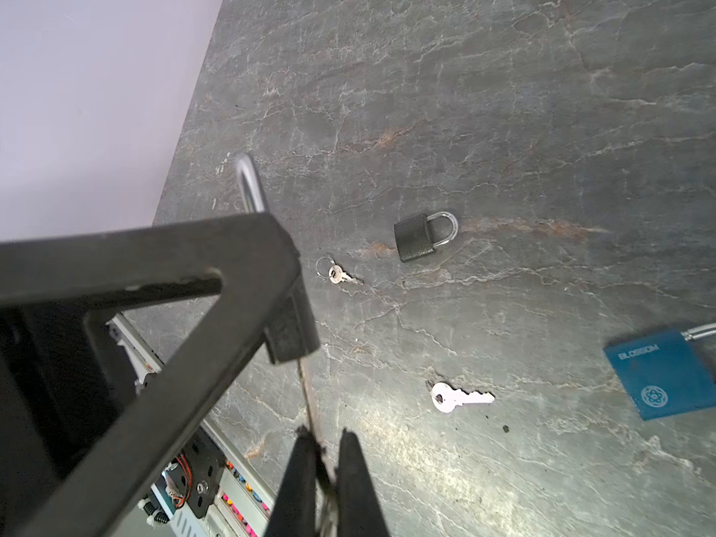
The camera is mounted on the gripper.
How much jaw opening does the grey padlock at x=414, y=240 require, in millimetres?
approximately 31 millimetres
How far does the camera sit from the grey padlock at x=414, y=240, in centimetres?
approximately 27.9 centimetres
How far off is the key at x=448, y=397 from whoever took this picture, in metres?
approximately 0.253 metres
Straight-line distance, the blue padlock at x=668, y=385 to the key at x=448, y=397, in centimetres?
approximately 12.0 centimetres
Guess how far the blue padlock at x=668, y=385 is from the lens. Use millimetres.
approximately 178 millimetres
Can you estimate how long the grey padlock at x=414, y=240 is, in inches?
approximately 2.0 inches
